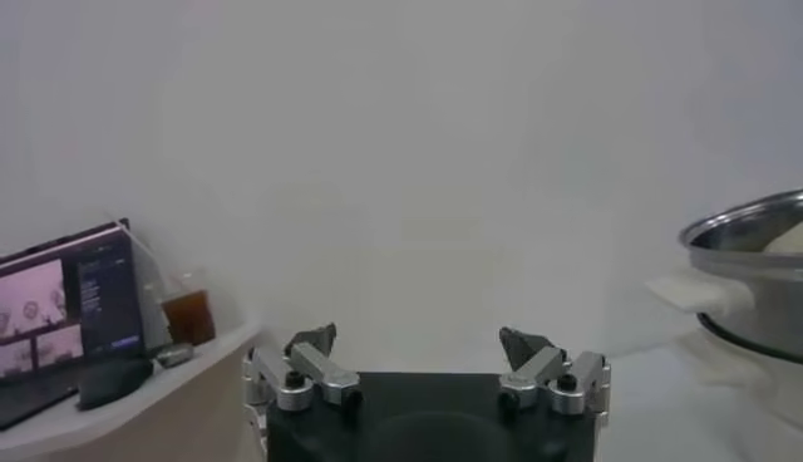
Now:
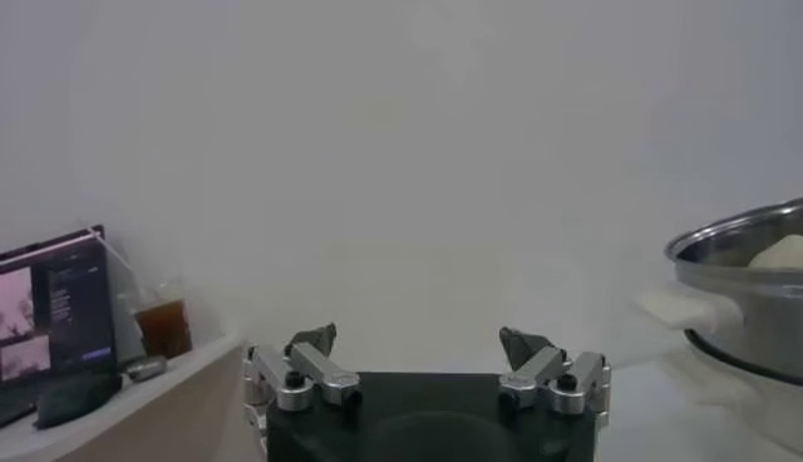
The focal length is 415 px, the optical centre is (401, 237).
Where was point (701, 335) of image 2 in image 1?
[714, 319]
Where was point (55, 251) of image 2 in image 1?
[84, 244]
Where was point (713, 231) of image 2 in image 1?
[727, 218]
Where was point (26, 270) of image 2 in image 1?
[57, 262]
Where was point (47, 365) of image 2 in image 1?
[80, 353]
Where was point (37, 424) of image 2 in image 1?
[79, 406]
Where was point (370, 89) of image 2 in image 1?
[385, 81]
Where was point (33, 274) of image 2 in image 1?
[63, 266]
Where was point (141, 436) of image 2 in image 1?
[168, 420]
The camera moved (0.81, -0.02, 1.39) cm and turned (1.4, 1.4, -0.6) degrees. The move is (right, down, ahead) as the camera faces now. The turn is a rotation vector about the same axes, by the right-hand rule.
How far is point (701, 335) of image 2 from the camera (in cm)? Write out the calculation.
Match in image 1: (714, 319)
Lens distortion: small
With the camera's turn undone = (714, 319) rotated by (-1.4, -1.4, 0.6) degrees = (699, 331)
Parallax in y = 331 − 335 = -4 px, too small to triangulate
Depth by eye ≈ 31.6 cm
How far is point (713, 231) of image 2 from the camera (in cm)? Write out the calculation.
Match in image 1: (727, 218)
Lens distortion: small
With the camera's turn undone = (727, 218) rotated by (-1.4, -1.4, 0.6) degrees = (711, 232)
Parallax in x = 711 − 713 = -2 px, too small to triangulate
Depth by eye ≈ 39.8 cm
